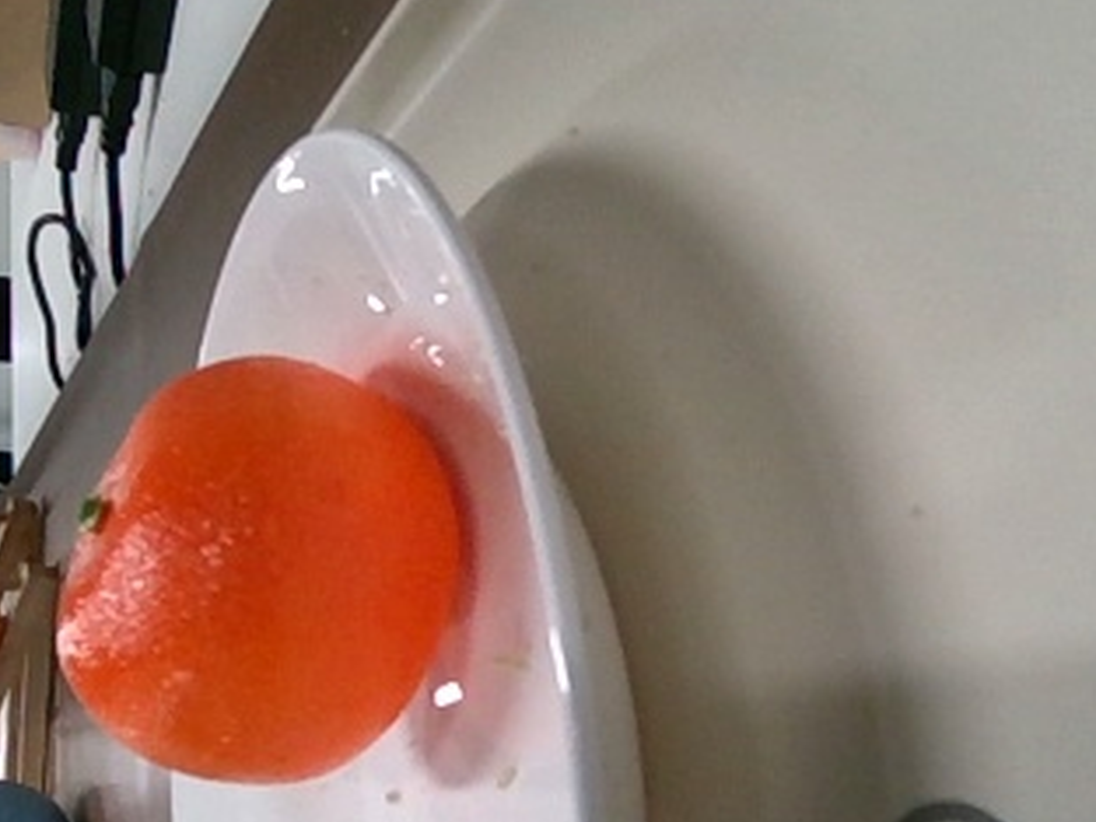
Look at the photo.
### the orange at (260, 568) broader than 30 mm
yes

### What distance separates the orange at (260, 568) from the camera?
21.0 cm

